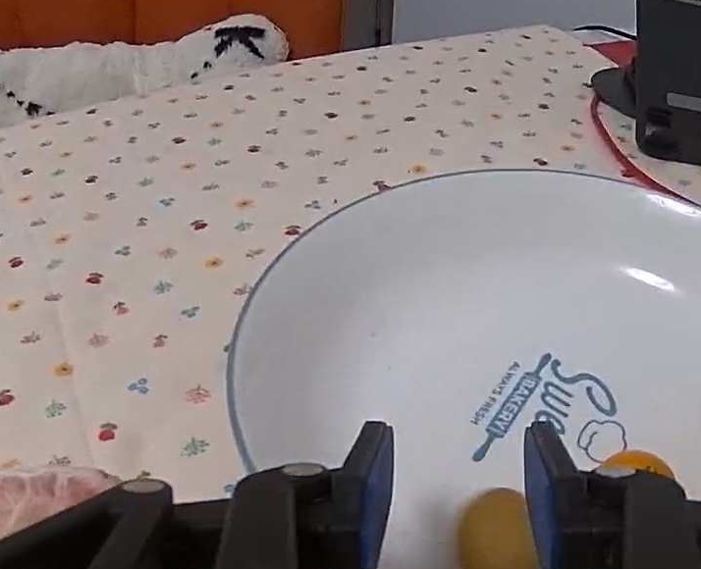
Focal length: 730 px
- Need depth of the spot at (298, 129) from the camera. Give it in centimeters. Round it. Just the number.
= 40
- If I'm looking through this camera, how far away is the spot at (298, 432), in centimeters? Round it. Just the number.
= 21
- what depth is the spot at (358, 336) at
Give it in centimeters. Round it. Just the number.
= 25
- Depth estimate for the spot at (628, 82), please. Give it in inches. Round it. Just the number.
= 17
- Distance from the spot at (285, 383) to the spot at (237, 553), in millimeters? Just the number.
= 136
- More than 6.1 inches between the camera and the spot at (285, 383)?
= yes
